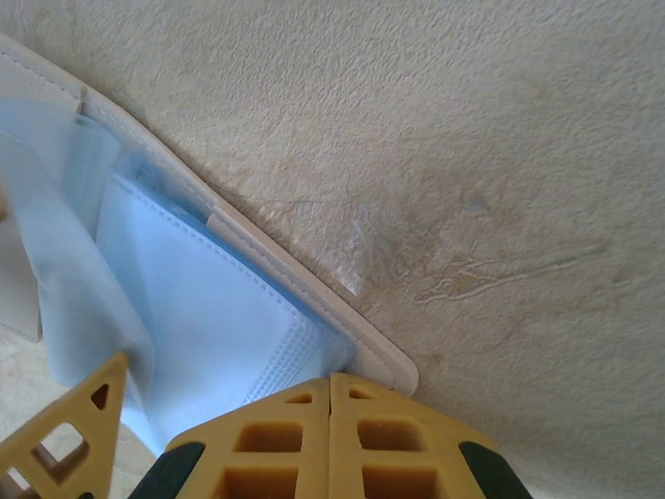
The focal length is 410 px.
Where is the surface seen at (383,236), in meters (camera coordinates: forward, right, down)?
(0.078, 0.010, -0.002)

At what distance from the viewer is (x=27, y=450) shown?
0.301 ft

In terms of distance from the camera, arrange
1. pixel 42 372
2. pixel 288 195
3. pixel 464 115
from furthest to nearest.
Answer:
1. pixel 42 372
2. pixel 288 195
3. pixel 464 115

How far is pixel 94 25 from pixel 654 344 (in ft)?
0.422

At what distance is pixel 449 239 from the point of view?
7.2 centimetres

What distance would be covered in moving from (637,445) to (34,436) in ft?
0.404

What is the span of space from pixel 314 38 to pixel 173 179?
4.6cm

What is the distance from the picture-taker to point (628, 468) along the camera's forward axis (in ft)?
0.233

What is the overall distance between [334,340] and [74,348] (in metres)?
0.089

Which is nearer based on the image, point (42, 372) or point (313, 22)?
point (313, 22)

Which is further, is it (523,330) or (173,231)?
(173,231)

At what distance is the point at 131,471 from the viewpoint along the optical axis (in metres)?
0.170

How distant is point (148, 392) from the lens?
12.0cm

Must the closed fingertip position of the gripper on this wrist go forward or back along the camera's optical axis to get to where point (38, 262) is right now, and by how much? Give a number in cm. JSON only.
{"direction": "forward", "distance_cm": 1.9}

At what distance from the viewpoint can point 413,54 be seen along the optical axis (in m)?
0.065

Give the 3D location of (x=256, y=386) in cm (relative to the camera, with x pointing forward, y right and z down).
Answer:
(10.0, -1.8, 3.4)

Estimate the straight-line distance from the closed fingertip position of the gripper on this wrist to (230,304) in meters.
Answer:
0.032

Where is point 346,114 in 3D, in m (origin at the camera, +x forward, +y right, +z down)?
(0.073, 0.003, -0.024)

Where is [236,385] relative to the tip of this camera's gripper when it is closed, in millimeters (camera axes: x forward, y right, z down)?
(10, -24, 1)

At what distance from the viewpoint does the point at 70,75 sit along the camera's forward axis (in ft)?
0.334

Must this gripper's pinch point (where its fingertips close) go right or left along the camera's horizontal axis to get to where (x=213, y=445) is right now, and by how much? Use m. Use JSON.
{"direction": "left", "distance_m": 0.019}

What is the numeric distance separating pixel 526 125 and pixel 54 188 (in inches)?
4.06

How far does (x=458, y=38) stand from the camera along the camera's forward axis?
0.061 m

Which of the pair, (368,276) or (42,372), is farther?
(42,372)

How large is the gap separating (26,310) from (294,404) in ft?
0.459

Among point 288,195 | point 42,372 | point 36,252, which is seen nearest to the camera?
point 288,195

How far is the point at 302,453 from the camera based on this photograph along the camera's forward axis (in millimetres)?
61
